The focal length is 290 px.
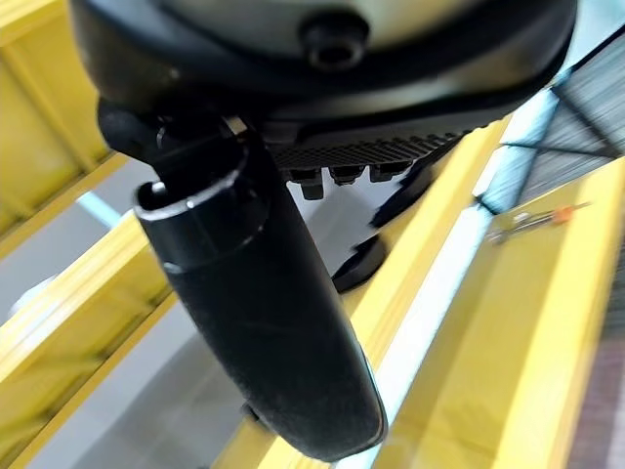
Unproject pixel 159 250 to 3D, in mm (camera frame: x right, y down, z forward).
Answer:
(-31, 2, 61)

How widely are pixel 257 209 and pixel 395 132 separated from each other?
0.109 ft

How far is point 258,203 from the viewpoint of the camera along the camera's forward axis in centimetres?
6.0

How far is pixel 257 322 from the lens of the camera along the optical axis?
0.218 ft

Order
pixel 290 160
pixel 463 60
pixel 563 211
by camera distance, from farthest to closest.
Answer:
1. pixel 563 211
2. pixel 290 160
3. pixel 463 60

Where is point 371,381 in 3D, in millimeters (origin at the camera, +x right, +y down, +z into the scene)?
(18, 42, 88)

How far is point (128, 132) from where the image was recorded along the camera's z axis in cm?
5.7

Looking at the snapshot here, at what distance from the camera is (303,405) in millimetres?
77

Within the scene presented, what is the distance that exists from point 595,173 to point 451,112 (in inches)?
46.40

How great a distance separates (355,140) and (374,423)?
0.081m

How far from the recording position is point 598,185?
33.09 inches

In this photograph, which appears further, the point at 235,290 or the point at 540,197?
the point at 540,197

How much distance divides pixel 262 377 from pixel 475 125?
7.5 cm

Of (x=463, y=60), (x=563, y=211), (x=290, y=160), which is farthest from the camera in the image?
(x=563, y=211)

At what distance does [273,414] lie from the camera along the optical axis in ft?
0.259

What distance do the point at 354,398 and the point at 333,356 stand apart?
0.65 inches

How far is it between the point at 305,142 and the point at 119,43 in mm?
35

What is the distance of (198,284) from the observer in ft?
0.203

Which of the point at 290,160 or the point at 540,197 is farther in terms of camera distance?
the point at 540,197

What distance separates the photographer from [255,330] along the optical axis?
0.220 feet

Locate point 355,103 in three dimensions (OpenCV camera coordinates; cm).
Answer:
(0.8, -2.5, 5.4)

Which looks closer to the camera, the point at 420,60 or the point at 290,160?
the point at 420,60

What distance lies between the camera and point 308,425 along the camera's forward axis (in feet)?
0.264
